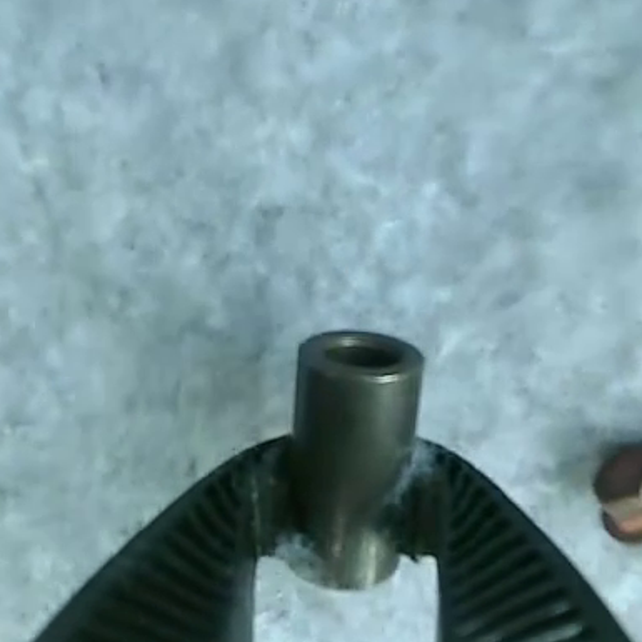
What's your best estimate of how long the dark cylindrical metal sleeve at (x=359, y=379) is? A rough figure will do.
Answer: 0.04 m
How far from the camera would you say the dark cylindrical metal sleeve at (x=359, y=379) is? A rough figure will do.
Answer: 0.10 m
